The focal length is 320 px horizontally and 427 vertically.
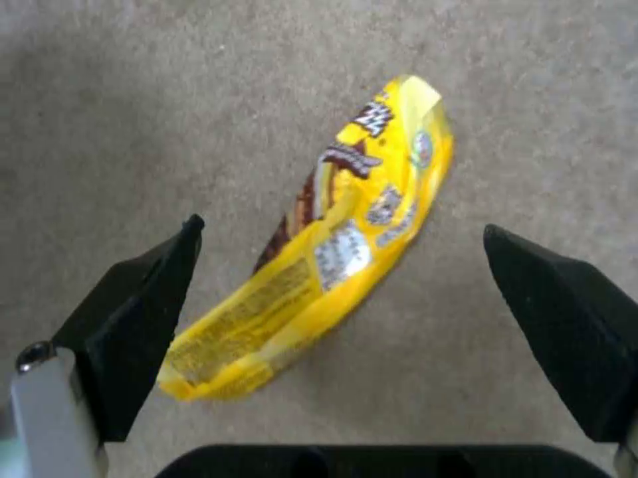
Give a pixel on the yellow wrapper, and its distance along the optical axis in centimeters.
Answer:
(332, 245), 17.5 centimeters

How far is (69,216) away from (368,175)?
21.0cm

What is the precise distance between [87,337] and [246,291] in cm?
9.7

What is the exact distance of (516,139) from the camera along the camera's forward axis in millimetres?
209

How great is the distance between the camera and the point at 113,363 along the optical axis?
0.07 metres

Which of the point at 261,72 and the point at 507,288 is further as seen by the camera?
the point at 261,72

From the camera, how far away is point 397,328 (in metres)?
0.18

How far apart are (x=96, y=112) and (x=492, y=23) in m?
0.30

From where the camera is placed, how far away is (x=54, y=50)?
257 mm

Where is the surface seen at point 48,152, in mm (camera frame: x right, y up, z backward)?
(-202, 49, -239)

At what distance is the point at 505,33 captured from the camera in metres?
0.23

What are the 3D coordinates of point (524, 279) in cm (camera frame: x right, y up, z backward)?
(6.3, -0.9, -10.0)

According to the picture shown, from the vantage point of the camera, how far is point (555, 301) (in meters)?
0.09

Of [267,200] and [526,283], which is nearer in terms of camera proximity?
[526,283]

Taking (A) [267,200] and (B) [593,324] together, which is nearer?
(B) [593,324]

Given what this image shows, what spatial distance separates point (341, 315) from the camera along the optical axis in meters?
0.17

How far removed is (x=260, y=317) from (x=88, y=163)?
0.17m

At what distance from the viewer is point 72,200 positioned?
9.04 inches
